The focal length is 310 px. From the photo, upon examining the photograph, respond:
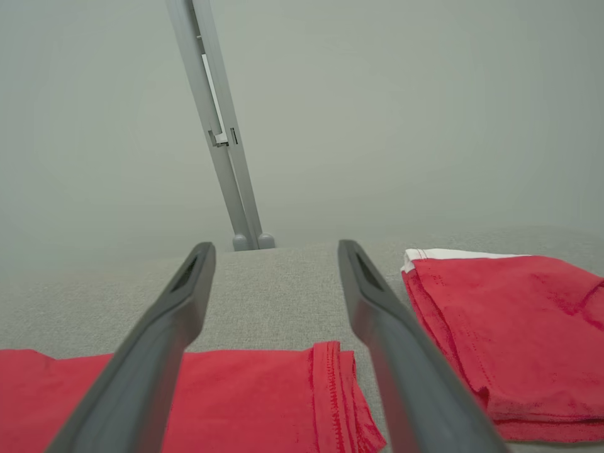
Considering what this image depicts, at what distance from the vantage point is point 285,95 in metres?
0.613

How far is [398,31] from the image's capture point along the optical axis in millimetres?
557

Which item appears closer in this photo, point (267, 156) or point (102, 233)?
point (267, 156)

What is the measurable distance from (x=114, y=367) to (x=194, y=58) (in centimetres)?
66.9

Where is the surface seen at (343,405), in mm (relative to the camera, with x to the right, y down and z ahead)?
(27, 119, 210)

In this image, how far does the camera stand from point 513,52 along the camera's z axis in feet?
1.862

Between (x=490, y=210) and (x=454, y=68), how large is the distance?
0.305 m

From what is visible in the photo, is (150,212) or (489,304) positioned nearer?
(489,304)

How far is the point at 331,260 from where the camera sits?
1.365 ft

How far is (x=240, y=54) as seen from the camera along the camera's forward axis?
581 mm

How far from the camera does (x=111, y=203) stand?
2.478 feet

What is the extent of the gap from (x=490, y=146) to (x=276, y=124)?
16.56 inches

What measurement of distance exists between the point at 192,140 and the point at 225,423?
1.970ft

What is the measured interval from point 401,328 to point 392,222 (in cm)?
68.2

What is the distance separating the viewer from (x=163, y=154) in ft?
2.263

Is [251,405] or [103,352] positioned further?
[103,352]

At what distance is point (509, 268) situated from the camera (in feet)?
0.972

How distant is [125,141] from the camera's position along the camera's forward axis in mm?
678

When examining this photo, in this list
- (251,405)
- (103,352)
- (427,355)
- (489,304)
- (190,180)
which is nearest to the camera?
(427,355)

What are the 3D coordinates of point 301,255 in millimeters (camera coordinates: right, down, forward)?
(-2, 41, 440)

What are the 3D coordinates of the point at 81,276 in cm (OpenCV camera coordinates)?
(-35.9, 8.2, 46.7)

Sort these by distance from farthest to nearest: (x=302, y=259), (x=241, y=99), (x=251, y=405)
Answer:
(x=241, y=99) > (x=302, y=259) > (x=251, y=405)

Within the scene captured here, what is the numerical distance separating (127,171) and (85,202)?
0.556 ft
